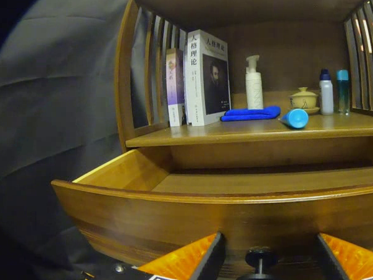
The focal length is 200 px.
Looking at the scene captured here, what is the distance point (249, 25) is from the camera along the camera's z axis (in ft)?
1.850

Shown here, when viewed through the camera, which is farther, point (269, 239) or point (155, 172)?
point (155, 172)

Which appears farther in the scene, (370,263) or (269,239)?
(269,239)

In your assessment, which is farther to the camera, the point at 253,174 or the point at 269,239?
the point at 253,174

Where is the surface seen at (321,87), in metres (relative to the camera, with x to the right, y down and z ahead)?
(0.326, -0.161, 0.413)

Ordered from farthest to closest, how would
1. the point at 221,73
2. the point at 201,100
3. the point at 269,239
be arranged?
1. the point at 221,73
2. the point at 201,100
3. the point at 269,239

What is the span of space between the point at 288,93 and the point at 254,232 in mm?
568

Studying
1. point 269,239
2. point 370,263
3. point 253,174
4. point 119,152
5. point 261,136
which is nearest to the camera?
point 370,263

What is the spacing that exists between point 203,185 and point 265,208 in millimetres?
290

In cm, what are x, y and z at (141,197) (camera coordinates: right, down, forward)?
(-4.1, 5.1, 16.0)

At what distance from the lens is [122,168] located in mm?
352

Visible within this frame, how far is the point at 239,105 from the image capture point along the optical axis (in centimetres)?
63.1

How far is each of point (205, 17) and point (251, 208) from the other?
63.3 centimetres

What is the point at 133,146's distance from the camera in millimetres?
401

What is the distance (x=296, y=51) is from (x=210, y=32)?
306mm

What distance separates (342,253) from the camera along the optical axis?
0.241 feet

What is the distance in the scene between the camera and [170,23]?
1.722 feet

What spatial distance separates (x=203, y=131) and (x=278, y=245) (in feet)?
0.948

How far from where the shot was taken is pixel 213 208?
0.133 metres

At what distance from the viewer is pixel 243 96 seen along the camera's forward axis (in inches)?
24.43

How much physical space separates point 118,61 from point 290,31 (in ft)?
1.747

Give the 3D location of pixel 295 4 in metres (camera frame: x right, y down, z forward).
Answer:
(0.237, -0.443, 0.381)

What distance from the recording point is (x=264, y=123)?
39.0 centimetres
